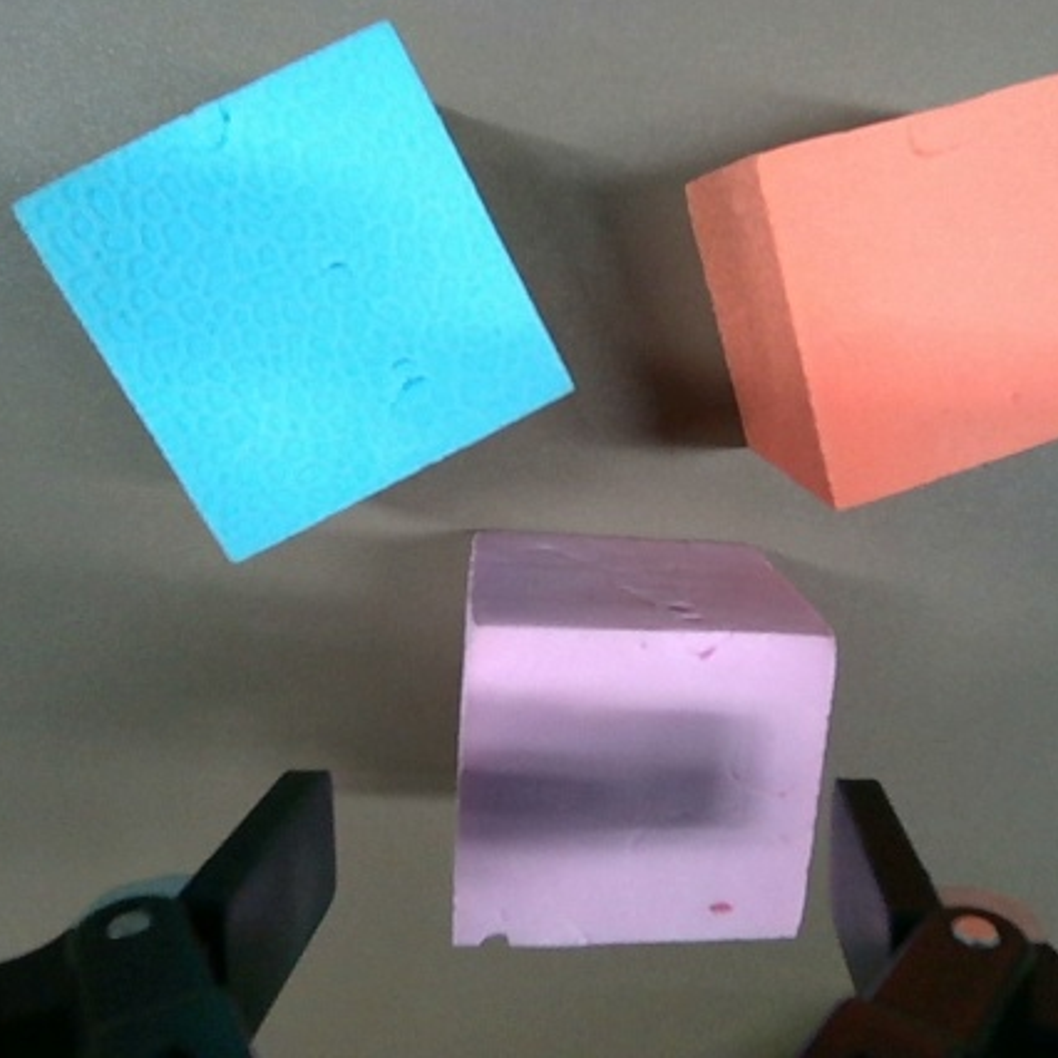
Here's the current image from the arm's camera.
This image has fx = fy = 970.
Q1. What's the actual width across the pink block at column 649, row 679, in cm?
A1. 6.1 cm

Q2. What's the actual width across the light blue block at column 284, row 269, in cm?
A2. 5.8 cm

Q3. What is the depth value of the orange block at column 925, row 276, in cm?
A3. 15.6 cm

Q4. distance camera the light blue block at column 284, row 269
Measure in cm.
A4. 14.0 cm

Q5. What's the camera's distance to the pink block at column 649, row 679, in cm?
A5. 15.8 cm

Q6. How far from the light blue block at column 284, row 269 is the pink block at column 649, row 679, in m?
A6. 0.085 m

